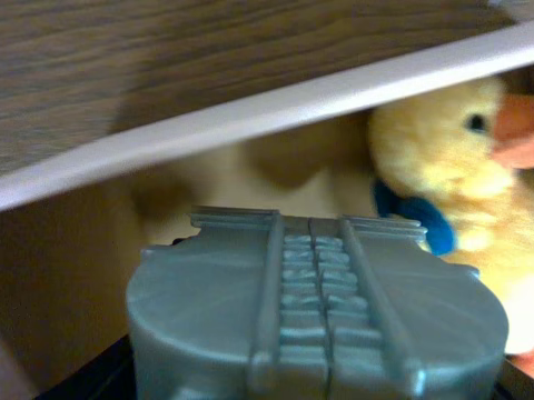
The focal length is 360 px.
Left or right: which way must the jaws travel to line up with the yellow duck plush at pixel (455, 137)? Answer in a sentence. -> With the gripper as reference, the yellow duck plush at pixel (455, 137) sits to the right.
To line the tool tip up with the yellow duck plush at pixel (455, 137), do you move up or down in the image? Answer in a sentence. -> For the fingers to point right at the yellow duck plush at pixel (455, 137), the wrist-cam view says move up.
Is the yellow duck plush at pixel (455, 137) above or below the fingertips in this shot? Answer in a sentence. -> The yellow duck plush at pixel (455, 137) appears above the fingertips in the shot.
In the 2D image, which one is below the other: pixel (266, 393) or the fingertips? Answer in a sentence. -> Pixel (266, 393) appears below the fingertips in the 2D image.
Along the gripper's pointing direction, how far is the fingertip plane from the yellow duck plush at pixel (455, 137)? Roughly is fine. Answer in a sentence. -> Depth-wise, along the approach, the yellow duck plush at pixel (455, 137) lies in front of the fingers by 0.05 meters.
